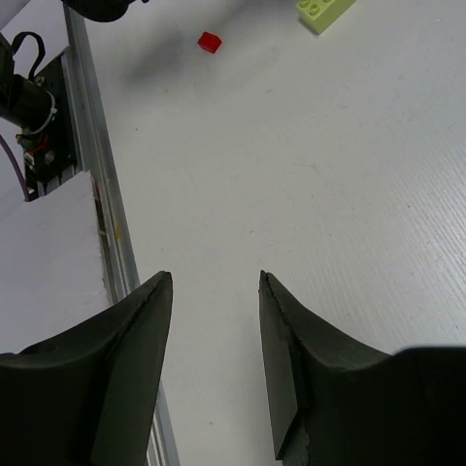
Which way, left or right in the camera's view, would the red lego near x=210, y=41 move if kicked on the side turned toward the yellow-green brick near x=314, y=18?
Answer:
Left.
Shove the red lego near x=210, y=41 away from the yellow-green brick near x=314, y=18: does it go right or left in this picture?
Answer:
Left.
